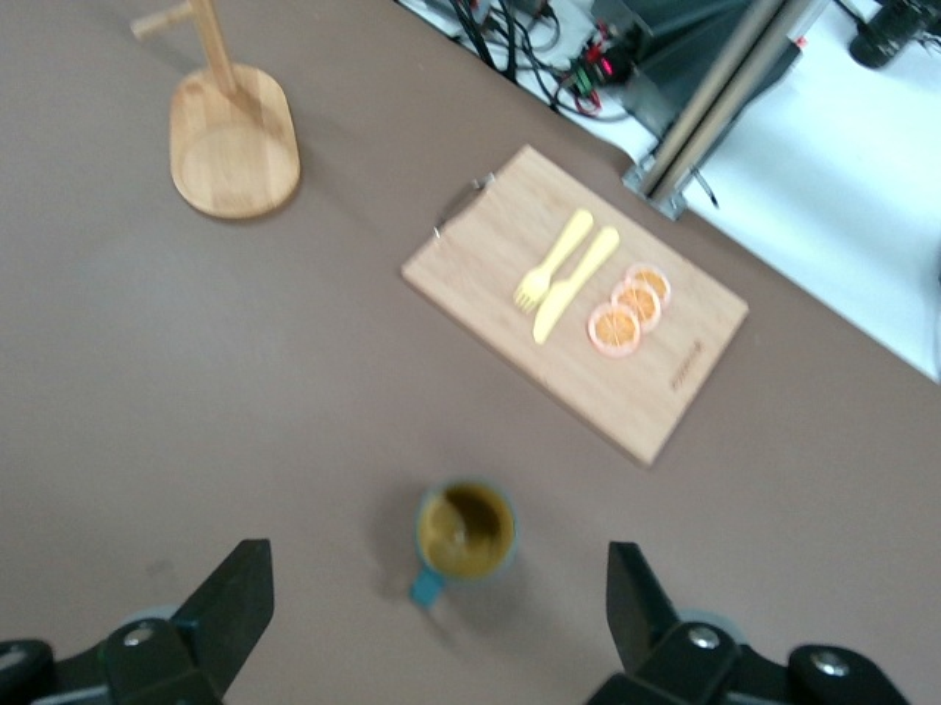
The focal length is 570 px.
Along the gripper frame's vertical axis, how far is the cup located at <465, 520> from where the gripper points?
It's 4.7 inches down.

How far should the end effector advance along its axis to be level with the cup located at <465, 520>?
14.0 inches along the approach axis.

